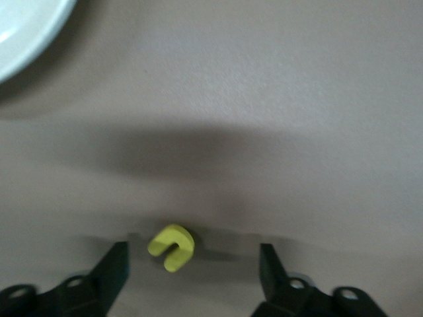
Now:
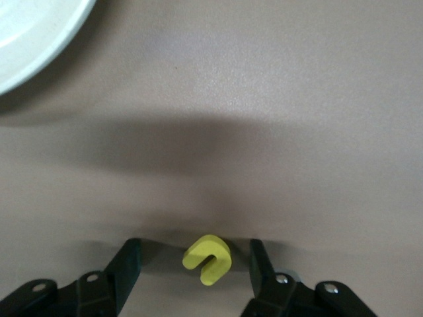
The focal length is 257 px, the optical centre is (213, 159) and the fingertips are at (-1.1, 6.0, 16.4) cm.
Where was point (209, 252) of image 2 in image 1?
[172, 240]
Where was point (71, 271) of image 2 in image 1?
[67, 265]
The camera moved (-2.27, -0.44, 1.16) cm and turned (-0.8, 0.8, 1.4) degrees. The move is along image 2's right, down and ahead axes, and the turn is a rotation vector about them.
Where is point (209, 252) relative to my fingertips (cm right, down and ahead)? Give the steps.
Match in image 1: (172, 240)
Lens distortion: small
Without the rotation = (172, 240) rotated by (0.8, -0.8, -1.4) degrees = (170, 237)
Disparity in x = 170 - 209 = -39 px
Pixels from centre = 170 - 213 = -43 px
Depth = (focal length * move right - pixels from centre * move ahead) / disparity = (257 * (-2.27) - (-43) * 1.16) / (-39) = (-583.39 - (-49.88)) / (-39) = -533.51 / (-39) = 13.7 cm
Right of the camera = (x - centre x) * depth / focal length = (209 - 213) * 13.7 / 257 = -0.2 cm
Down from the camera = (y - centre y) * depth / focal length = (252 - 159) * 13.7 / 257 = 5.0 cm
Offset = (right, down, depth) - fingertips = (-0.2, 5.0, 13.7) - (-1.1, 6.0, 16.4) = (0.9, -1.0, -2.7) cm
Is that point where the fingertips would close? maybe
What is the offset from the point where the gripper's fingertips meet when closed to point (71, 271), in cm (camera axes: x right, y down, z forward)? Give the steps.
Match in image 1: (67, 265)
Lens distortion: small
Without the rotation = (67, 265) rotated by (0.8, -0.8, -1.4) degrees = (66, 265)
Disparity in y = 265 - 271 = -6 px, too small to triangulate
Depth by eye ~ 15.4 cm
Right of the camera = (x - centre x) * depth / focal length = (71 - 213) * 15.4 / 257 = -8.5 cm
Down from the camera = (y - centre y) * depth / focal length = (271 - 159) * 15.4 / 257 = 6.7 cm
Offset = (right, down, depth) - fingertips = (-8.5, 6.7, 15.4) - (-1.1, 6.0, 16.4) = (-7.4, 0.7, -1.0) cm
Is that point where the fingertips would close? no
